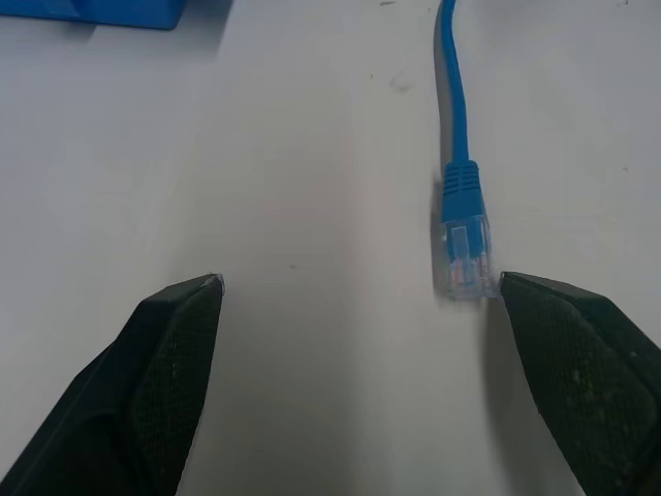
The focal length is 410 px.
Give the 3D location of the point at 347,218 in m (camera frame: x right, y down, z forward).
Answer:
(0.005, -0.009, 0.119)

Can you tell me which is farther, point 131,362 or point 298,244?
point 298,244

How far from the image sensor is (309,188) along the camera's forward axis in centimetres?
12.3

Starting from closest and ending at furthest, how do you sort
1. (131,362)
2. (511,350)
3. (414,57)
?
(131,362), (511,350), (414,57)

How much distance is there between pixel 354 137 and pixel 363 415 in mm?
84

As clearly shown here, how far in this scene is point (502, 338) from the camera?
0.103 m

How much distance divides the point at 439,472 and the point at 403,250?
5.5 centimetres

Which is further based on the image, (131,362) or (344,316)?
(344,316)

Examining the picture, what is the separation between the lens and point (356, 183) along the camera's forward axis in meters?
0.124

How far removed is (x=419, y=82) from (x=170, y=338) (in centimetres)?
12.1

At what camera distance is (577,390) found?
0.231 feet

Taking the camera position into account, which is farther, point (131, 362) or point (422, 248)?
point (422, 248)

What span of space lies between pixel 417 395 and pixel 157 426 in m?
0.059

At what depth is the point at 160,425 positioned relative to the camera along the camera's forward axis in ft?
0.216

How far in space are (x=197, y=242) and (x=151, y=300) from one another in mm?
39

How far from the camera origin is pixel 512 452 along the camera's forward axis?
0.091 meters

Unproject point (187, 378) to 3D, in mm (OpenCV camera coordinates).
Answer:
(-27, 24, 76)

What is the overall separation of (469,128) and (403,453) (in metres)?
0.097

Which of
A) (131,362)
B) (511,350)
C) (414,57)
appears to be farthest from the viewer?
(414,57)

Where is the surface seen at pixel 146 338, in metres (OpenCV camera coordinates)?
(-0.030, 0.015, 0.067)

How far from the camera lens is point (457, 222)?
0.355 ft

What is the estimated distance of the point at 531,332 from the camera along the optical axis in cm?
8.5

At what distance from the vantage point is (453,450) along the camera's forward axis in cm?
9.2
